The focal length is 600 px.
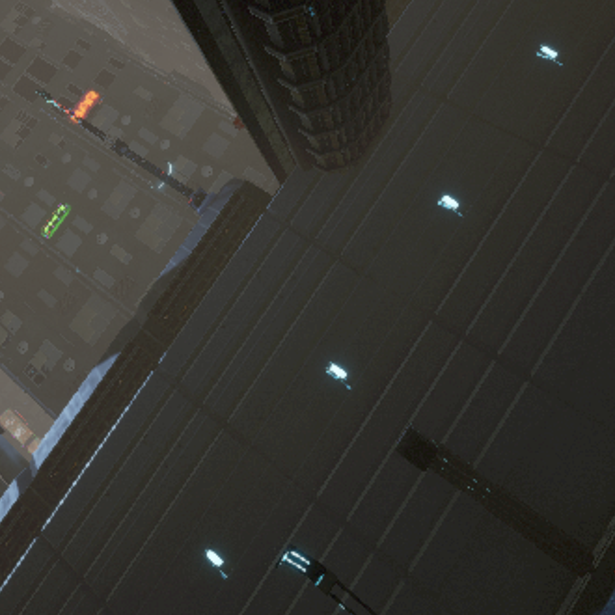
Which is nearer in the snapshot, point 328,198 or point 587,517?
point 587,517

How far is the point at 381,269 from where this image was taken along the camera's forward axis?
60.0 ft

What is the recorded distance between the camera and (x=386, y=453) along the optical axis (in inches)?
693

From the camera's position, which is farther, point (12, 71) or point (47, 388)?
point (12, 71)

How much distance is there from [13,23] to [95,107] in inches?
448

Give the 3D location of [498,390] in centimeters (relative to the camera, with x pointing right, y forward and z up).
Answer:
(495, 1718, -202)

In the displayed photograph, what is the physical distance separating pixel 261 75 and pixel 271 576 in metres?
13.1

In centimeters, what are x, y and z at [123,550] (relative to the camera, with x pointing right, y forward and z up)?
(-539, 1807, -683)

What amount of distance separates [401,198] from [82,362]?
62.7 ft

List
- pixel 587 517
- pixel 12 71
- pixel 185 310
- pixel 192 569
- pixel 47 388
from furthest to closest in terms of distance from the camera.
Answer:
pixel 12 71 → pixel 47 388 → pixel 185 310 → pixel 192 569 → pixel 587 517

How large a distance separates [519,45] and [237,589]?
18.1 m

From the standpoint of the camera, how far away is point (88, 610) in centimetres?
1800

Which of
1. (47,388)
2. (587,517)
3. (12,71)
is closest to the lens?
(587,517)

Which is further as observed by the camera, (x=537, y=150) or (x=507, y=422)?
(x=537, y=150)

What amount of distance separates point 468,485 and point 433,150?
933 cm

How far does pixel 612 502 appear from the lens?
54.8 ft

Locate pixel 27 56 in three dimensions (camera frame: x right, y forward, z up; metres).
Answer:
(-17.27, 32.99, 15.36)

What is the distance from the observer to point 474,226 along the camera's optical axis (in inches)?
710

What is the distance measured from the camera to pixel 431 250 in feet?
59.5

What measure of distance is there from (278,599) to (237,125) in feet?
43.6

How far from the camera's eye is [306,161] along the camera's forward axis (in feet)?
59.2

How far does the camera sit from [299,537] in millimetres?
17432

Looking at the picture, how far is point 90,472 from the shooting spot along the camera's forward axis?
1853cm
